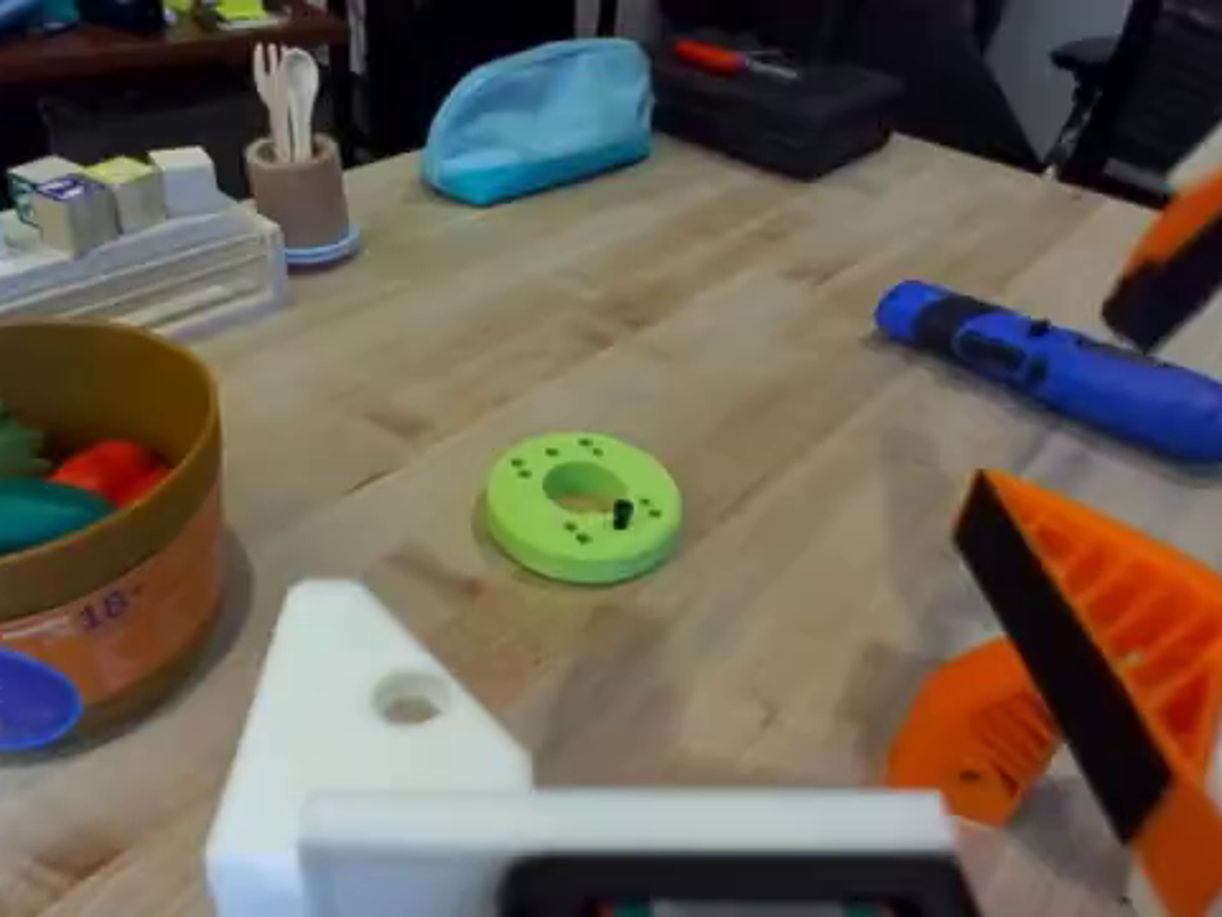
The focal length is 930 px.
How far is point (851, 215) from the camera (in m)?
0.75
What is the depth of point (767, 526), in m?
0.44
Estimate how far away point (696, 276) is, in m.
0.64
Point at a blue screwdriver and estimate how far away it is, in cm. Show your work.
Location: (1083, 375)
Opposite edges: (1054, 413), (1081, 333)
Size in the image = √((1081 - 1054)² + (413 - 333)²) = 84 px
True size ≈ 4.6 cm
Depth = focal length × true size / size in the image = 930 × 4.6 / 84 = 50.9 cm
